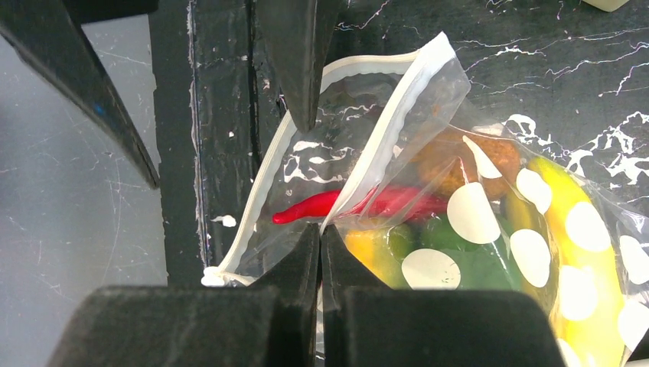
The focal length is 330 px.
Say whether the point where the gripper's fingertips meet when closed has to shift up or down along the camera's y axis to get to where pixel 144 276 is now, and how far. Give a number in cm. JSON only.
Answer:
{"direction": "down", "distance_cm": 8.9}

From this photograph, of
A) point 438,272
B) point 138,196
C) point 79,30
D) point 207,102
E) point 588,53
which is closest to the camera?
point 79,30

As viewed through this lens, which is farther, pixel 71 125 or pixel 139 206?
pixel 71 125

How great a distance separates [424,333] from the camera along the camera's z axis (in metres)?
0.031

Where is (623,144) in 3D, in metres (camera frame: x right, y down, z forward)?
(0.216, -0.031, 0.238)

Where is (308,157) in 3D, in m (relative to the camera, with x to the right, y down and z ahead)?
(-0.015, -0.028, 0.315)

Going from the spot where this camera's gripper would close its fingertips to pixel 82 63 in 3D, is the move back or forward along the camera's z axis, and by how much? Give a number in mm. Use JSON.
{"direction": "back", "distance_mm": 46}

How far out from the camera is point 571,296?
0.163 metres

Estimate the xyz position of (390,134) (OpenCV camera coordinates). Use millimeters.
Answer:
(27, -22, 136)

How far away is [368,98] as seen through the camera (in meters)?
0.293

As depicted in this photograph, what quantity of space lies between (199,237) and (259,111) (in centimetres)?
15.2

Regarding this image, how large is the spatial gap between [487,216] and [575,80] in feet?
0.544

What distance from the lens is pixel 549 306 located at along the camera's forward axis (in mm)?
160

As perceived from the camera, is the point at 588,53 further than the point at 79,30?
Yes

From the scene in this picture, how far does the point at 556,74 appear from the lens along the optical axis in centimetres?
24.8

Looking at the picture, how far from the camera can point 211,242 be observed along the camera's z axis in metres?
0.358

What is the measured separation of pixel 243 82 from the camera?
335 mm

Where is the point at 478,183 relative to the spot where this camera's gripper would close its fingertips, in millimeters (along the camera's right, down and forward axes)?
(83, -19, 13)

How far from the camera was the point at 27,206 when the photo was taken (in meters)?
0.449

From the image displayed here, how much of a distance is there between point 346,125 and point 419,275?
6.71 inches

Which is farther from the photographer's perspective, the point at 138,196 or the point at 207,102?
the point at 138,196

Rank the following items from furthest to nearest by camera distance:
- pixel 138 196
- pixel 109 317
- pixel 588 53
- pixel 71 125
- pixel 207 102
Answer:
pixel 71 125
pixel 138 196
pixel 207 102
pixel 588 53
pixel 109 317

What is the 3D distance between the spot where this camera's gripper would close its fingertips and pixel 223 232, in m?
0.230

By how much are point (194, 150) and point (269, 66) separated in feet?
0.394

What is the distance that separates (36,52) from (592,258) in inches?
9.49

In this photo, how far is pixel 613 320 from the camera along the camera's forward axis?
0.160m

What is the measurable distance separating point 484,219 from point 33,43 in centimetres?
18.1
